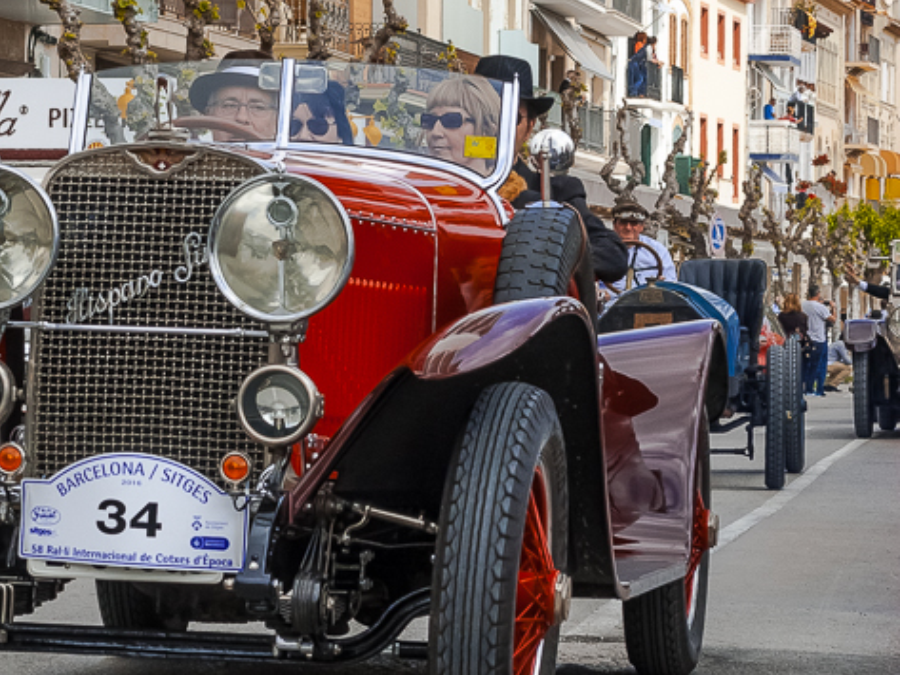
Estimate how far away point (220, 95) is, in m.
7.88
